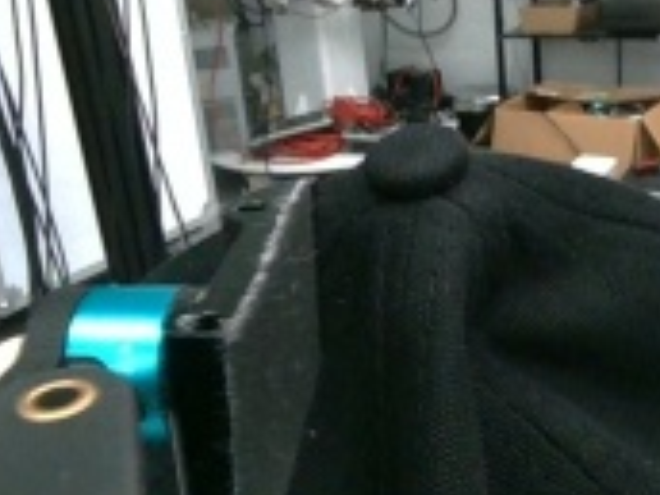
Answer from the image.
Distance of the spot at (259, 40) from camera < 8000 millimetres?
yes
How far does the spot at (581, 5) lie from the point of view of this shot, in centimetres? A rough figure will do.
293 centimetres
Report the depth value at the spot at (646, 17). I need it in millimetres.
2786 millimetres
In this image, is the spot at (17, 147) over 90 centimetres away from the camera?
yes
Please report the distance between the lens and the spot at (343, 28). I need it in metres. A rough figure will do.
3.14 metres
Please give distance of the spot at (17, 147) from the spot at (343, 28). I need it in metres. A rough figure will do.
2.03 metres
